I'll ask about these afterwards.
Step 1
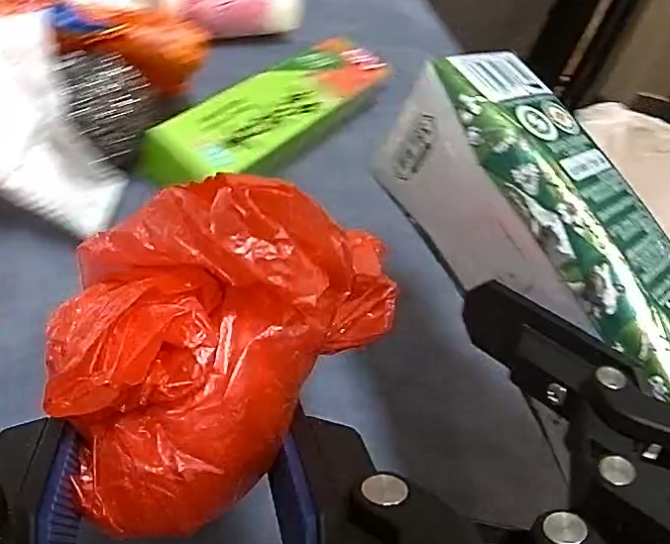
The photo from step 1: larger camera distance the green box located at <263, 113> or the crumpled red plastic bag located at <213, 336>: green box
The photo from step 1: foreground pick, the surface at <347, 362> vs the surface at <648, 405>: surface at <648, 405>
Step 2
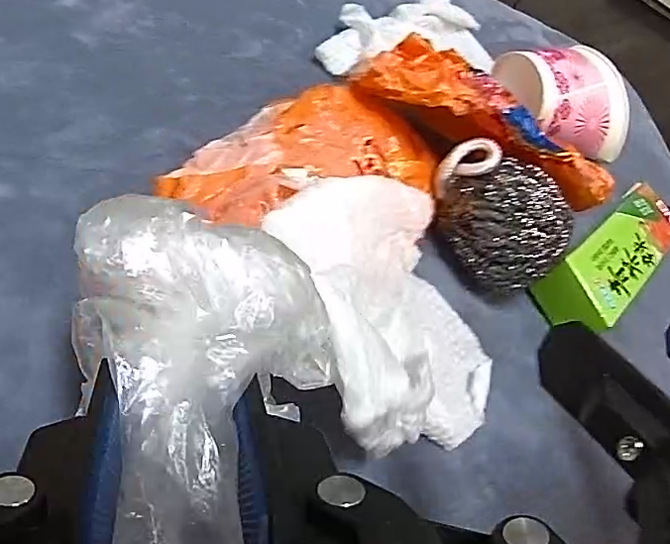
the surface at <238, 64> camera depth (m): 0.289
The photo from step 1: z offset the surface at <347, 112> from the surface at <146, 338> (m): 0.239
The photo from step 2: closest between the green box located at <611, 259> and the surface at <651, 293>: green box located at <611, 259>
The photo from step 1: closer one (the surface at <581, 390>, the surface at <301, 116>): surface at <581, 390>
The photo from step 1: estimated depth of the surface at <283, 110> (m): 0.278
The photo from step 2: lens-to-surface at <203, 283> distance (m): 0.131
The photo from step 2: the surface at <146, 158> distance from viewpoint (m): 0.231
